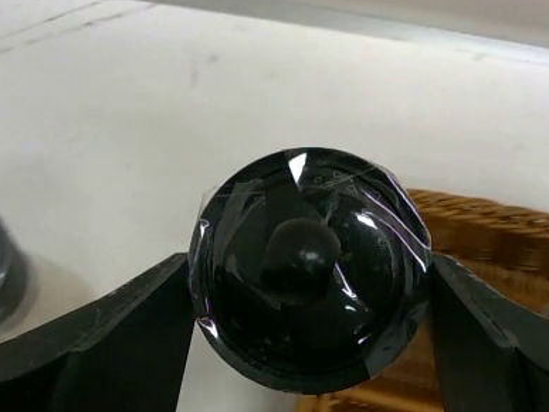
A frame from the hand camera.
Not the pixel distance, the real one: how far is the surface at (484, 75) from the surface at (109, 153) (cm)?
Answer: Close to 29.7 centimeters.
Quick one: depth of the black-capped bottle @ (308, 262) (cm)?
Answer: Maybe 11.1 centimeters.
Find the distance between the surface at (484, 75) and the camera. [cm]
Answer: Somewhere near 43.5 centimeters.
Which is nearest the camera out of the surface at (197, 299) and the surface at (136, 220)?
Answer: The surface at (197, 299) is closest.
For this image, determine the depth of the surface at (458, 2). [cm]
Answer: Its depth is about 45.1 centimeters.
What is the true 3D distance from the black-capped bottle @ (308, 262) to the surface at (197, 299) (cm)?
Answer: Close to 3.9 centimeters.
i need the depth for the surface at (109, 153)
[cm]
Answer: The depth is 40.7 centimeters.
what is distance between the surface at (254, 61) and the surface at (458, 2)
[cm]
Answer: Looks like 18.0 centimeters.
